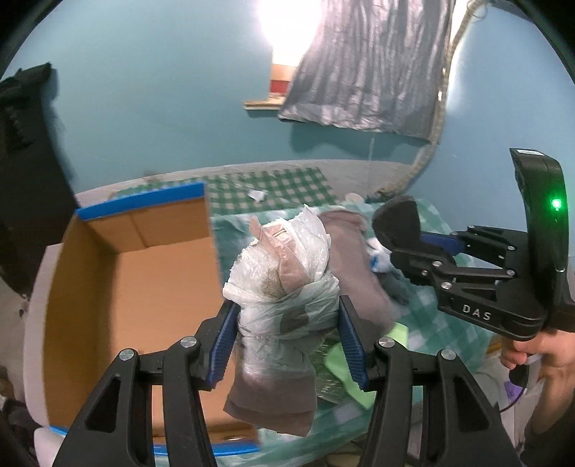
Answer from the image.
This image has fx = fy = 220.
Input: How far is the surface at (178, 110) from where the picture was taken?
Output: The depth of the surface at (178, 110) is 72.3 cm.
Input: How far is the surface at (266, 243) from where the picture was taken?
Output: The depth of the surface at (266, 243) is 10.3 cm.
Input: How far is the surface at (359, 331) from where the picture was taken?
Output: The depth of the surface at (359, 331) is 8.5 cm.
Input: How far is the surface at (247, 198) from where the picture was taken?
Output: The depth of the surface at (247, 198) is 94.0 cm.
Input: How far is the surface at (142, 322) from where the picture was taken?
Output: The depth of the surface at (142, 322) is 24.7 cm.
